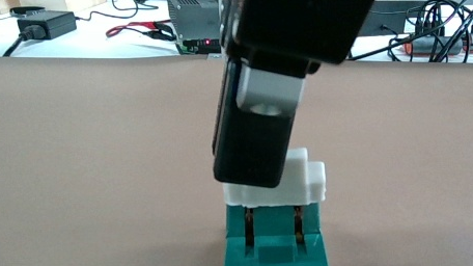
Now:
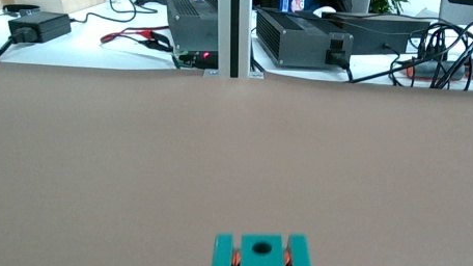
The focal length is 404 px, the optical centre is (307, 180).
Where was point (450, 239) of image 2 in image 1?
[450, 185]
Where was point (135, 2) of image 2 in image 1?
[136, 0]
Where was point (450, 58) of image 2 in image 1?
[448, 33]
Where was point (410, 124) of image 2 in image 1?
[409, 92]
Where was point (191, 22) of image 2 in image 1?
[192, 11]
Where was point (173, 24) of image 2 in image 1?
[175, 14]
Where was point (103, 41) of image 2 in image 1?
[108, 34]
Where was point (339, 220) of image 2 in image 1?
[343, 174]
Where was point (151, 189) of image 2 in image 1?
[165, 155]
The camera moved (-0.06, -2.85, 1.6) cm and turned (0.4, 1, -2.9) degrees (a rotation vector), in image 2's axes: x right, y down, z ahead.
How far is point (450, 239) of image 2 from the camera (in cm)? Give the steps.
Match in image 1: (450, 185)
Lens distortion: small
Corrected for the turn = (450, 185) rotated by (-0.4, -1, 2.9) degrees = (442, 195)
Shift in y = 195 - 239 = -44 px
Pixels from centre = 195 - 180 = 15 px
Depth = (focal length · move down - pixels from centre · move ahead) / shift = (404 · (-2.85) - 15 · 1.6) / (-44) = (-1151.4 - 24) / (-44) = -1175.4 / (-44) = 26.7 cm
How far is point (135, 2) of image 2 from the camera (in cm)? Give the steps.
Match in image 1: (136, 0)
Lens distortion: small
Corrected for the turn = (136, 0) rotated by (-0.4, -1, 2.9) degrees = (138, -7)
Shift in y = -7 - 2 = -9 px, too small to triangulate
Depth by eye ≈ 101.6 cm
